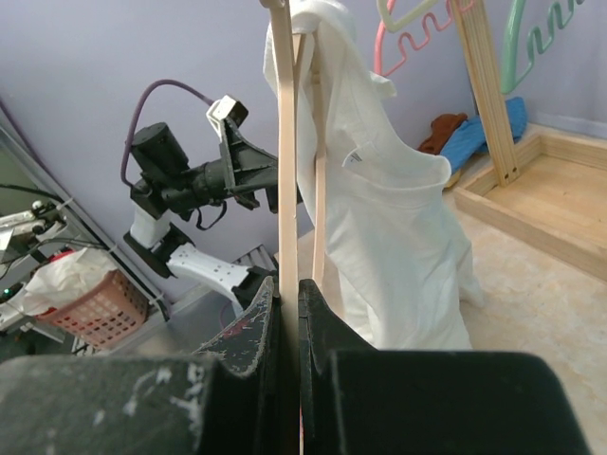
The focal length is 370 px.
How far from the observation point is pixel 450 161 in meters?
0.825

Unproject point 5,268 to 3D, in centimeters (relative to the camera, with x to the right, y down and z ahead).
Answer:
(-59.4, 7.6, 73.0)

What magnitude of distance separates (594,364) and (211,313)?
2.356 feet

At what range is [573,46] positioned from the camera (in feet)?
2.475

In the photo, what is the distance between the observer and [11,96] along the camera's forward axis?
2.208ft

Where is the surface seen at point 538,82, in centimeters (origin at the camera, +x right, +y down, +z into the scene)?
(55.7, -35.1, 87.1)

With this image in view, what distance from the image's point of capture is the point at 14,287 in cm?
121.1

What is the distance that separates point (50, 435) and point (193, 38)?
2.724 ft

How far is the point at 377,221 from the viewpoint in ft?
0.887

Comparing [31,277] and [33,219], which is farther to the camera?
[31,277]

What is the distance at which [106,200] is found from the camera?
81.0cm

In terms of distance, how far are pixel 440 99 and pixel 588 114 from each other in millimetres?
329

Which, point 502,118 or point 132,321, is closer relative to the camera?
point 502,118

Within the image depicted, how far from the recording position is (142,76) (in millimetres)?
731

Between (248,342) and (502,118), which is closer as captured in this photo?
(248,342)

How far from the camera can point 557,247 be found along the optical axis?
0.583 meters

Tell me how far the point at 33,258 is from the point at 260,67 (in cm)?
62.1

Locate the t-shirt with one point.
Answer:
(398, 218)
